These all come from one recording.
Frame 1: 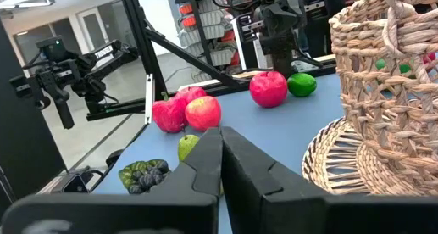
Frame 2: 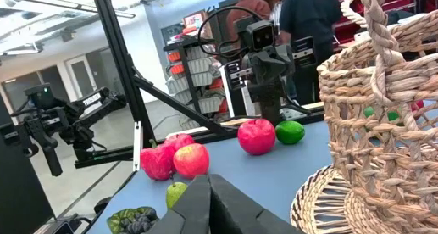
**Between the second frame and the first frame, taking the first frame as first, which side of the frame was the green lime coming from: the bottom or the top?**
The top

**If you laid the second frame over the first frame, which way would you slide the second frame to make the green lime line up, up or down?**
Up

